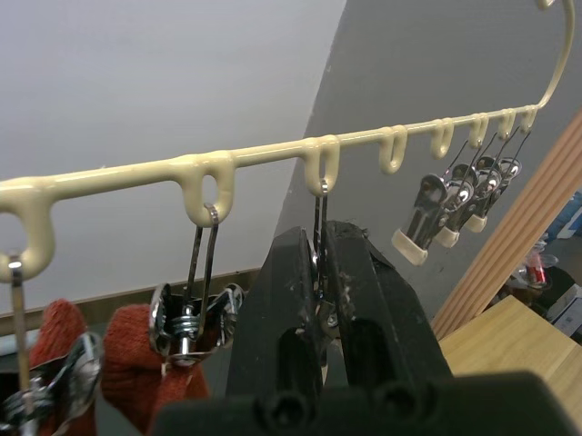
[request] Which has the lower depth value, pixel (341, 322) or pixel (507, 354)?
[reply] Pixel (341, 322).
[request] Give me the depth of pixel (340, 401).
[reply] 0.049 meters.
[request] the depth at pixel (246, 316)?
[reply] 0.072 meters.
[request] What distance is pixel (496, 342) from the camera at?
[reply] 0.435 meters.
